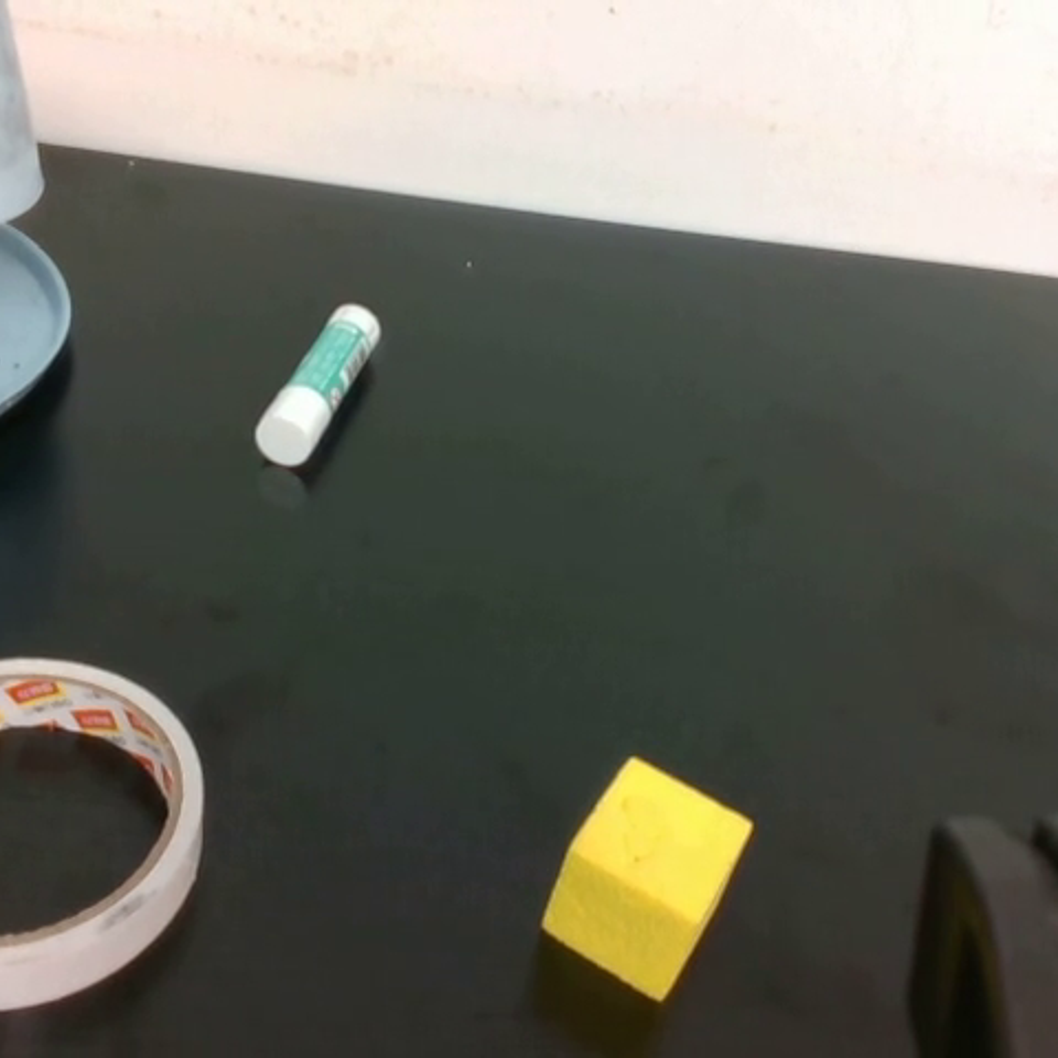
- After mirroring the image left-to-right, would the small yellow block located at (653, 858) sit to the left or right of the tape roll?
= left
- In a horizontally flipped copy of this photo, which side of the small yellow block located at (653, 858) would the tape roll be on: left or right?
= right
